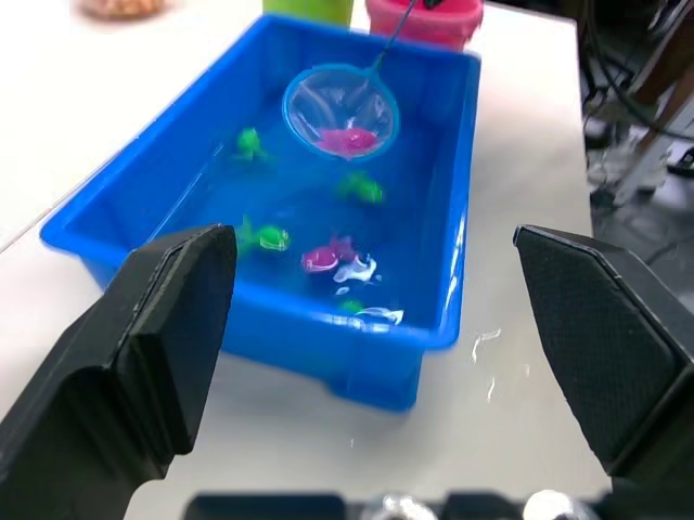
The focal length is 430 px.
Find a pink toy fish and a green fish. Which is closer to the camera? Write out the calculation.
Pink toy fish: at (323, 259), depth: about 24.6 cm
Green fish: at (358, 184), depth: about 28.8 cm
Comparison: 24.6 < 28.8
Closer: pink toy fish
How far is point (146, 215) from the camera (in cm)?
23.2
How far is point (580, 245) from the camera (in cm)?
7.6
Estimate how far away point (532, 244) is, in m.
0.092
